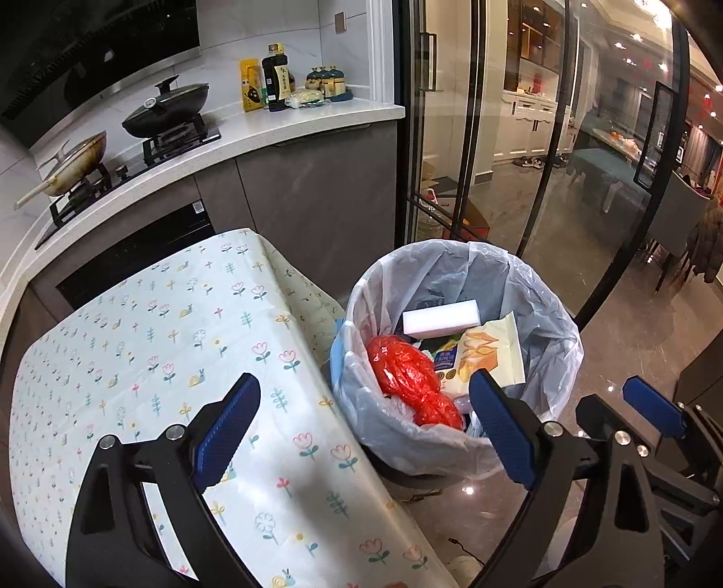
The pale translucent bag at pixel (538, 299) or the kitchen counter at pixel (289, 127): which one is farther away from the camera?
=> the kitchen counter
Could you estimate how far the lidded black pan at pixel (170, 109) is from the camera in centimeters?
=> 52.4 centimetres
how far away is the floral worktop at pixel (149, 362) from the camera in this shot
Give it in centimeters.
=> 23.5 centimetres
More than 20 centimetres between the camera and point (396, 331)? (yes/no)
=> yes
